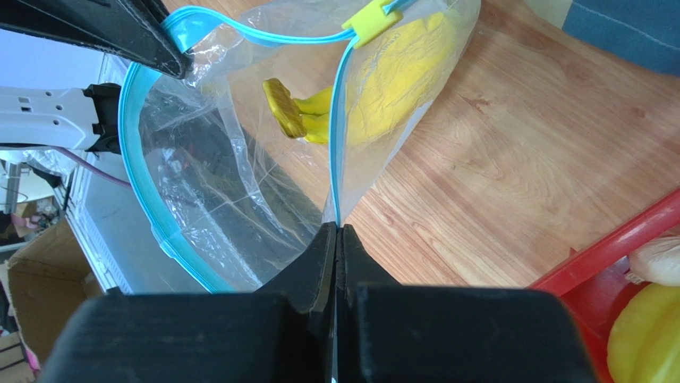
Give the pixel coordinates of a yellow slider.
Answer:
(373, 24)

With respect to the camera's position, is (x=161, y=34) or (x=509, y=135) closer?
(x=161, y=34)

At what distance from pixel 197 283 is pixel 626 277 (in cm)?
57.9

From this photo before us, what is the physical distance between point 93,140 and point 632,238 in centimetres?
52.8

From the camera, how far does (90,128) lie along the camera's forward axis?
1.331ft

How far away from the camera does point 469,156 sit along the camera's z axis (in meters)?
0.315

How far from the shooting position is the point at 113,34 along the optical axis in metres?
0.138

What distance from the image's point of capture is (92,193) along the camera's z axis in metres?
0.819

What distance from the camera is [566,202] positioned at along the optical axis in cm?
27.6

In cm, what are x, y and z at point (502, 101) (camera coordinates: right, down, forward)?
(14.4, -7.6, 29.4)

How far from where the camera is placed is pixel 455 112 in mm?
318

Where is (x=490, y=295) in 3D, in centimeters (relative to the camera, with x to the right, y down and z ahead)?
(1.5, 1.0, 3.4)

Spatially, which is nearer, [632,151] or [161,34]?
[161,34]

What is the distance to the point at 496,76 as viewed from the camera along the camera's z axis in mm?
295

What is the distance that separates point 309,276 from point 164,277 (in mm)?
670

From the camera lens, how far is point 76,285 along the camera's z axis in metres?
1.285

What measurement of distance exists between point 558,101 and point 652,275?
0.456 ft

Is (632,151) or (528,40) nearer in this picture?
(632,151)
